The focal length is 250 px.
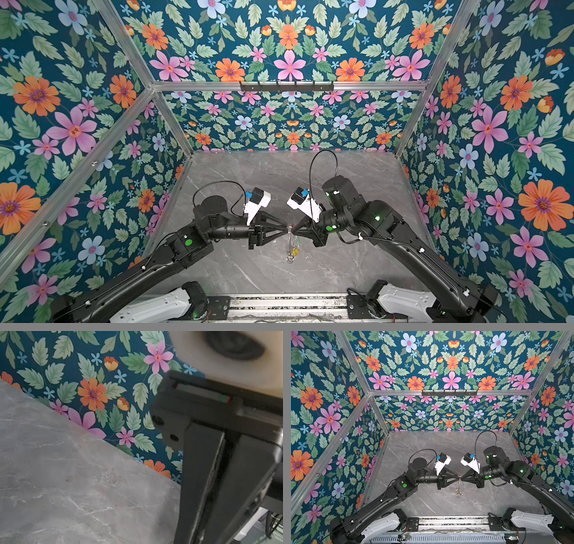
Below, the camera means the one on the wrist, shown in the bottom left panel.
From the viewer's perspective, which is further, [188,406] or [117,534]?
[117,534]

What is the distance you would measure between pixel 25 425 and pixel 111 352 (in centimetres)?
27.2

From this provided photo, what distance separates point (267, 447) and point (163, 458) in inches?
26.24

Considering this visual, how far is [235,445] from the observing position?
0.383ft

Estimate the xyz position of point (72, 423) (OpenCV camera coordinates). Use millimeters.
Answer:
(-180, -28, 719)

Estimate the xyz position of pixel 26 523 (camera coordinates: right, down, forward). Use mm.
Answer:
(-193, 140, 443)

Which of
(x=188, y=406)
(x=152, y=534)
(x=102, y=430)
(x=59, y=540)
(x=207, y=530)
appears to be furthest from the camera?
(x=102, y=430)

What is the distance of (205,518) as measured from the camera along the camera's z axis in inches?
4.30

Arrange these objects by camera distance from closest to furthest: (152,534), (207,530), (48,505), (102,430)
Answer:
1. (207,530)
2. (48,505)
3. (152,534)
4. (102,430)

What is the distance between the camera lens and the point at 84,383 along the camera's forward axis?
75.4 cm

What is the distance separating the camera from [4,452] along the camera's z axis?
0.551m

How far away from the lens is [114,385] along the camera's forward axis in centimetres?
73.1

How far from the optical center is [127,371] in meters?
0.705

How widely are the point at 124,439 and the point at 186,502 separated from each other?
67.7 centimetres

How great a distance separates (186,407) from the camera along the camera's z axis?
13.2 cm

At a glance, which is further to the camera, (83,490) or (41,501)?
(83,490)

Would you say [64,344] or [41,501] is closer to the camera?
[41,501]

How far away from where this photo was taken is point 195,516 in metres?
0.108

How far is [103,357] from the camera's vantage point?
0.710m

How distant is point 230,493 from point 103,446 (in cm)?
60.7

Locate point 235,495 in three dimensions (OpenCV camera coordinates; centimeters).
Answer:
(4.3, 2.5, 10.5)

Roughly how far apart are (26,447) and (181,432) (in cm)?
52.1

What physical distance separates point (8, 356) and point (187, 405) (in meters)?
0.778
